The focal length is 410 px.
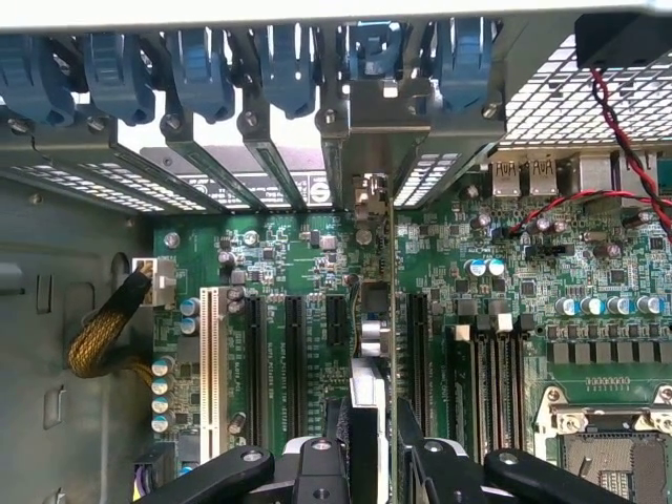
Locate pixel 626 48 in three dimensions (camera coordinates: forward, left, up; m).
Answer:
(0.079, -0.057, 0.040)

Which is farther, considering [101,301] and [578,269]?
[578,269]

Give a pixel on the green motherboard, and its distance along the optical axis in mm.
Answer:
[306, 263], 215 mm

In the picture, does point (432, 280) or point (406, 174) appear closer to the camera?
point (406, 174)

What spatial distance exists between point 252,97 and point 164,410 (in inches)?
6.53

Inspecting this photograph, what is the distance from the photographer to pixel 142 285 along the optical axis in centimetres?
16.7

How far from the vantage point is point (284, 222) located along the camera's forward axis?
217 millimetres

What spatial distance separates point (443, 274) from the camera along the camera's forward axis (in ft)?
0.697

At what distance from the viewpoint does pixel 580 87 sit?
0.125 m

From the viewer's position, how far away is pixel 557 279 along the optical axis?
0.689 ft

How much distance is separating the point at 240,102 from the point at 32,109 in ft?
0.162

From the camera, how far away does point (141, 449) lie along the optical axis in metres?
0.210

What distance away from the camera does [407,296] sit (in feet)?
0.689

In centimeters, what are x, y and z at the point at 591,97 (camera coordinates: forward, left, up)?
(13.1, -8.3, 5.1)

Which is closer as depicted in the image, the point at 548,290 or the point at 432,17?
the point at 432,17

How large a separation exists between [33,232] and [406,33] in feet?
0.456

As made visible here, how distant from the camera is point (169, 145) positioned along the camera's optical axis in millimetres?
110

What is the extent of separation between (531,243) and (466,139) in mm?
125

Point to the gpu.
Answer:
(370, 336)

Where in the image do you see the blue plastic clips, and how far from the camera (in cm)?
(288, 63), 9.2 cm
